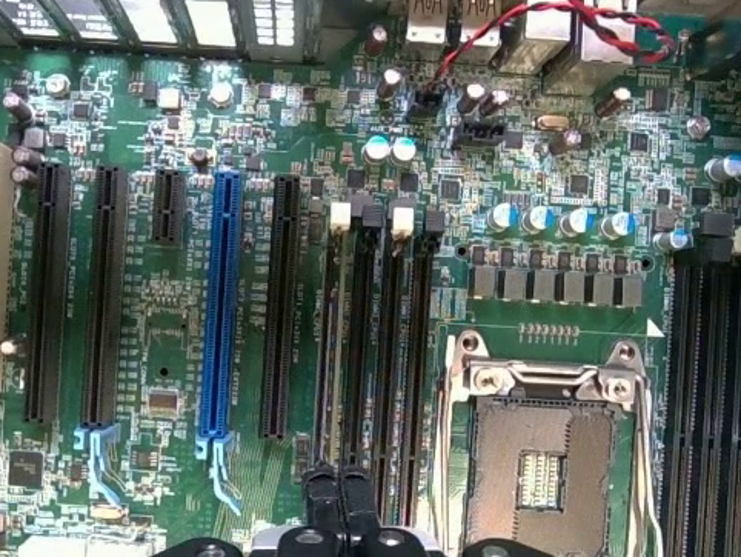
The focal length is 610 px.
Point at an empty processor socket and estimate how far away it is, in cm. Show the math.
Position in the image: (543, 459)
Endpoints: (474, 474), (607, 485)
Size in the image = sqrt((607 - 474)^2 + (485 - 474)^2) = 133 px
True size ≈ 4.8 cm
Distance from the camera = focal length * true size / size in the image = 610 * 4.8 / 133 = 22.0 cm
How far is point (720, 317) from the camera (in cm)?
21.1
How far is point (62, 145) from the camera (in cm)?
21.3
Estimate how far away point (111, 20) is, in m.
0.195
